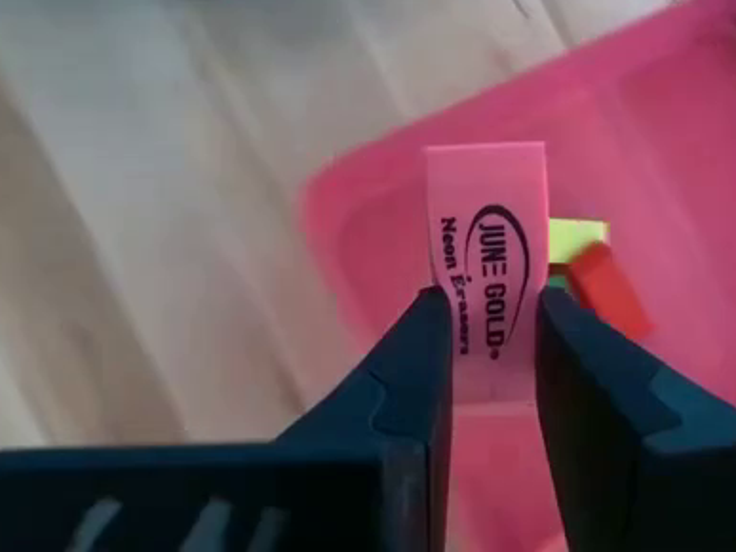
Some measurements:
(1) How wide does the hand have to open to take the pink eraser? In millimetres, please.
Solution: 19
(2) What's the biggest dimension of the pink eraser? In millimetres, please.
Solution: 43
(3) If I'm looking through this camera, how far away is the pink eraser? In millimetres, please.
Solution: 102
